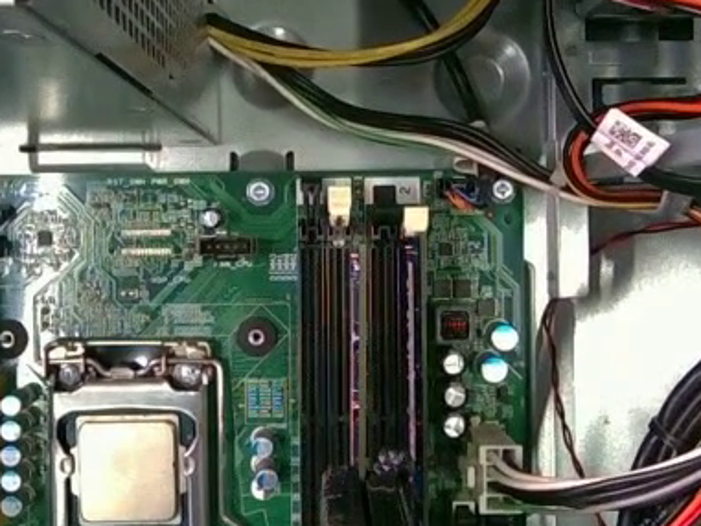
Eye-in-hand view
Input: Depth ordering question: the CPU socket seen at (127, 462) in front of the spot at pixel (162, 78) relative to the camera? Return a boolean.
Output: false
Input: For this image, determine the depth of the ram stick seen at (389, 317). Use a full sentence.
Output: By my estimate, the ram stick seen at (389, 317) is 0.213 m from the camera.
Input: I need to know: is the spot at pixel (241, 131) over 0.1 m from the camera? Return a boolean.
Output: true
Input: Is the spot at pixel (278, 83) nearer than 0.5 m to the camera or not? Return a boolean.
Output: true
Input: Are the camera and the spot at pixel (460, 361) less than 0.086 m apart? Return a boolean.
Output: false
